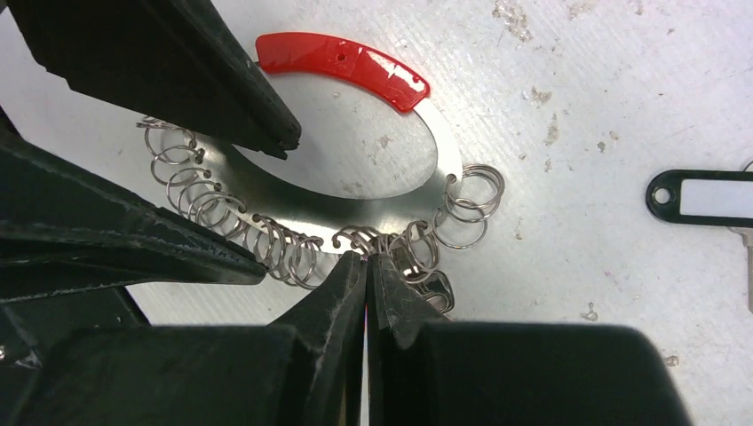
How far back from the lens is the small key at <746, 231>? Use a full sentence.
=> The camera is separated from the small key at <746, 231> by 15.3 cm.
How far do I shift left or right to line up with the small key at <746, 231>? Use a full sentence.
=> The sideways correction needed to align the end effector with the small key at <746, 231> is 15.2 cm right.
